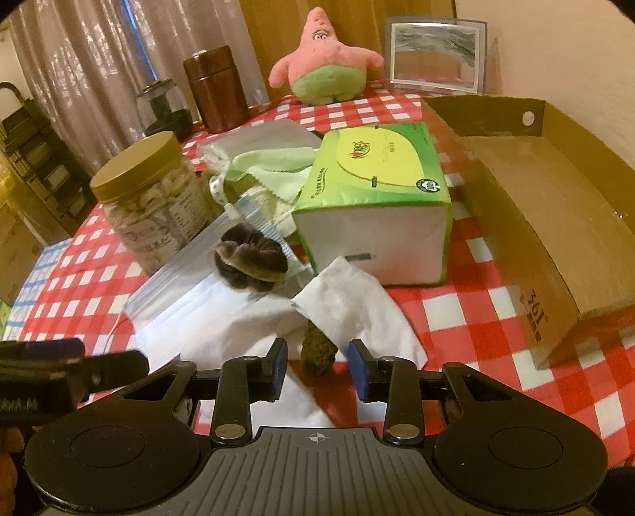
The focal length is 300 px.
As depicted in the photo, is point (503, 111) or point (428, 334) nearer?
point (428, 334)

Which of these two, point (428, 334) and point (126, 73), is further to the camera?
point (126, 73)

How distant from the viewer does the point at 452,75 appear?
17.21 inches

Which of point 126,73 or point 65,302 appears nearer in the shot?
point 65,302

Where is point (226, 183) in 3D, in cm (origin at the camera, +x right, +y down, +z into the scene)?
(-7.8, -7.8, 24.1)

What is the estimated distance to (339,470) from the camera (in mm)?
50

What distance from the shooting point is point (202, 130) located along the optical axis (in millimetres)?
638

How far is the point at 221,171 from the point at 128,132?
1880 mm

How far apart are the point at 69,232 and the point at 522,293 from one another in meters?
2.458

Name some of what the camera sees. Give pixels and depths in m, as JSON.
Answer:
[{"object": "olive scrunchie", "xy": [320, 349], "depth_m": 0.168}, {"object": "white sock", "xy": [349, 306], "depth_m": 0.176}, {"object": "tissue box", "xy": [377, 199], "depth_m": 0.166}, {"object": "open cardboard box", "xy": [536, 206], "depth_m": 0.241}]

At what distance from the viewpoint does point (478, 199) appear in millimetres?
225

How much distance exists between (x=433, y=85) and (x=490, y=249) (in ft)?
1.467

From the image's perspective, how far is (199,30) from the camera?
3.496 ft

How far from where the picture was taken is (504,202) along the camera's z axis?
0.575ft

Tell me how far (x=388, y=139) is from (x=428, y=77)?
423mm

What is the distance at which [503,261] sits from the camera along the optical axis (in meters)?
0.199

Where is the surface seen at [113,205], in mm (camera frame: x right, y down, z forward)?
(-175, -59, 208)

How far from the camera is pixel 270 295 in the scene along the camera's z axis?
0.685 feet
